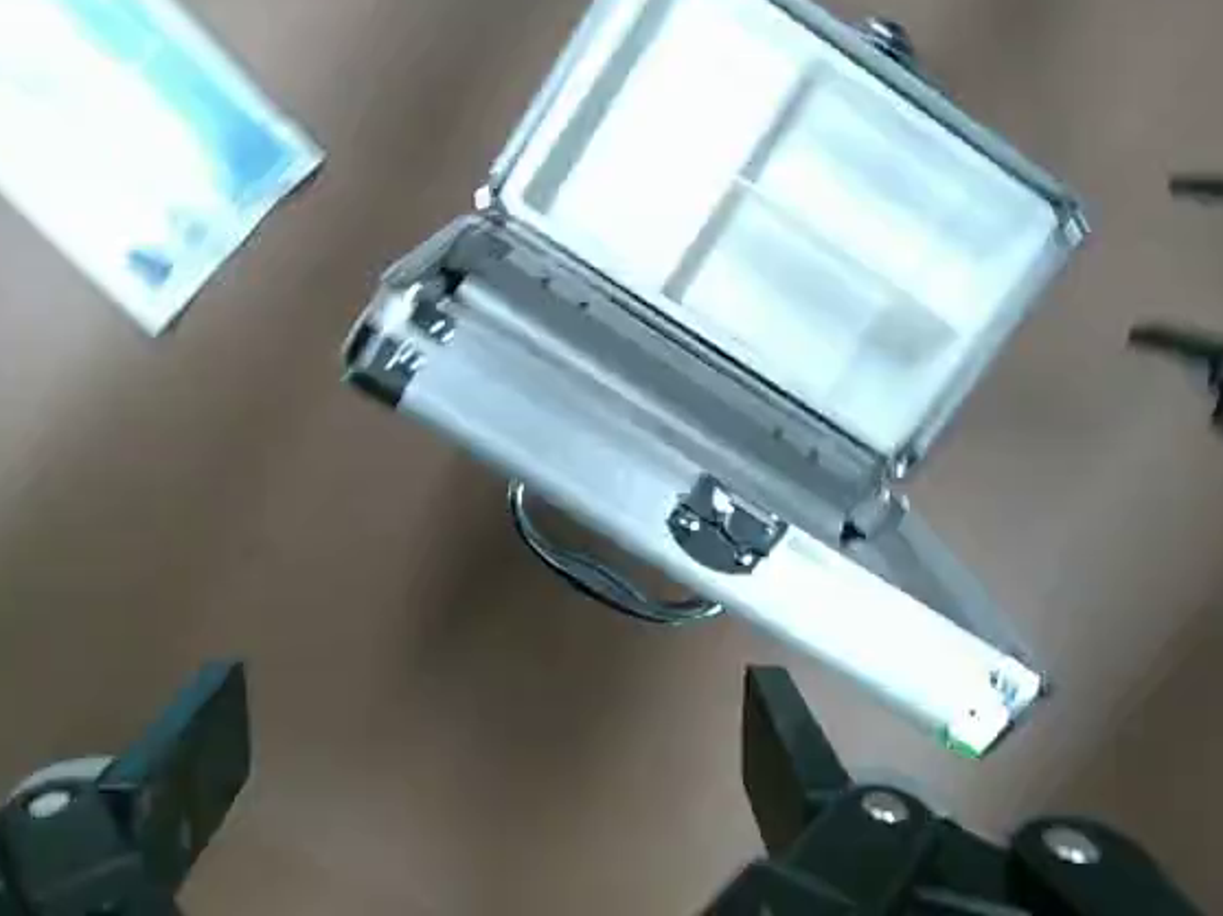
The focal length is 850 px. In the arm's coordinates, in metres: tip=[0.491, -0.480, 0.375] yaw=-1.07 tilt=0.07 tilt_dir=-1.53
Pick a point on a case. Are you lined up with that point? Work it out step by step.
Case: pixel (744, 259)
Spot straight below the gripper: (502, 388)
Gap right in the image: about 0.125 m
Gap up in the image: about 0.077 m
Image right, in the arm's axes = (cos(yaw), sin(yaw)) = (cos(-1.07), sin(-1.07)) = (0.480, -0.877)
Image up, in the arm's axes = (-sin(yaw), cos(yaw)) = (0.877, 0.480)
Move = gap right * image right + gap up * image up = 0.125 * (0.480, -0.877) + 0.077 * (0.877, 0.480) = (0.128, -0.073) m
Target = tip + move = (0.491, -0.480) + (0.128, -0.073) = (0.619, -0.553) m
Distance to move = sqrt(0.128^2 + (-0.073)^2) = 0.147 m
Lined up (within 0.02 m)? 0.147 >= 0.02, so no
